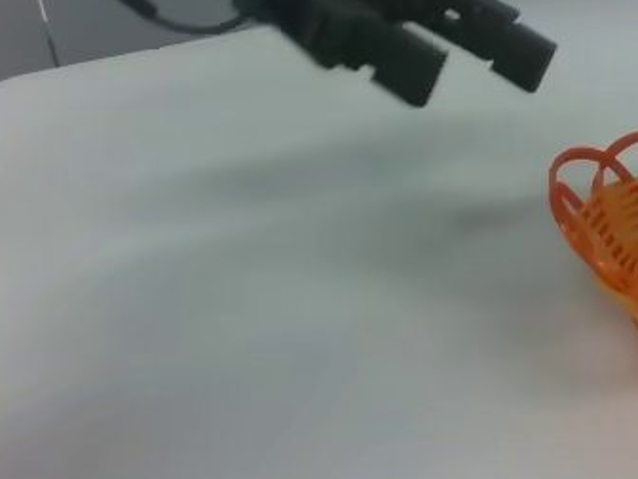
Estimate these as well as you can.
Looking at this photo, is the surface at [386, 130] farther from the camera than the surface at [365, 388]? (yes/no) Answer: yes
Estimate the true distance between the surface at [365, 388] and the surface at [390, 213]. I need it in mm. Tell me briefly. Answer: Looks like 130 millimetres.
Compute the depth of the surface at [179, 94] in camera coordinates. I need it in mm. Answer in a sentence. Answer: It's about 679 millimetres away.
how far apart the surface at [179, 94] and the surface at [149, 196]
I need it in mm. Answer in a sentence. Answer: It comes to 159 millimetres.
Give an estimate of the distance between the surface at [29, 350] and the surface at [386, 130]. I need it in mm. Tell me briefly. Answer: Best guess: 221 millimetres.
